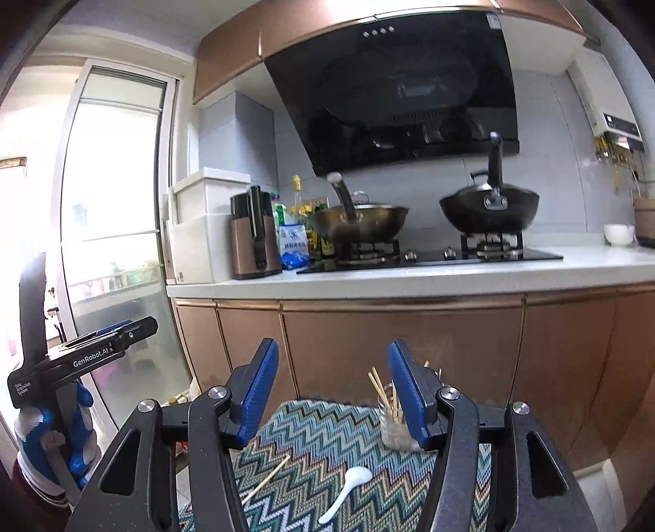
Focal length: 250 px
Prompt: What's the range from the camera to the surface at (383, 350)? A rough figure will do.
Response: Approximately 53 centimetres.

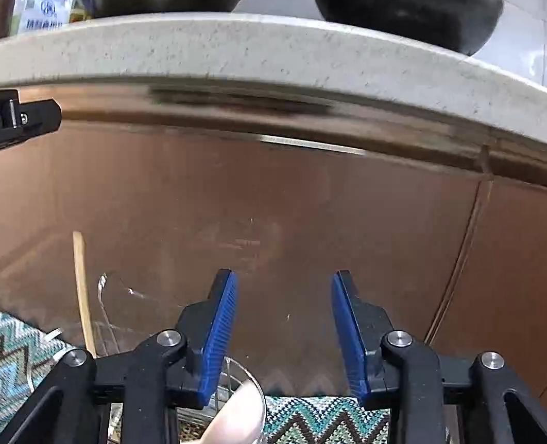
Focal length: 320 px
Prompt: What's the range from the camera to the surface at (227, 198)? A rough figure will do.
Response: Approximately 25 centimetres.

